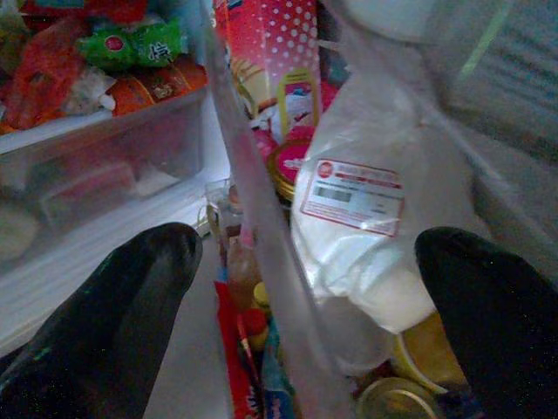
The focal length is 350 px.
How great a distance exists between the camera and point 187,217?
0.792m

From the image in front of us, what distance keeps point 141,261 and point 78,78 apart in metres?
0.590

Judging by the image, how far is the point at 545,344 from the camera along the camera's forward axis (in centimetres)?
6.7

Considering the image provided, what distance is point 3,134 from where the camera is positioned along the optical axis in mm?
528

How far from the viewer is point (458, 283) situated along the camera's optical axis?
0.085 metres

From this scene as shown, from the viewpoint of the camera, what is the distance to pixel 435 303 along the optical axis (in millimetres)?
96

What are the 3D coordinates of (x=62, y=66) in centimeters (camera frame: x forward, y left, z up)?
(53.4, 32.9, 21.1)

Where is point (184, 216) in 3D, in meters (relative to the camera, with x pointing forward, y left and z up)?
(0.791, 0.212, -0.023)

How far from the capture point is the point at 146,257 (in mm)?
78

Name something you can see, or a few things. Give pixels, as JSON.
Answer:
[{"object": "label", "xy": [353, 199]}]

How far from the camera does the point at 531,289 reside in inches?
2.57

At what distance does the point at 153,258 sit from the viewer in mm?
77
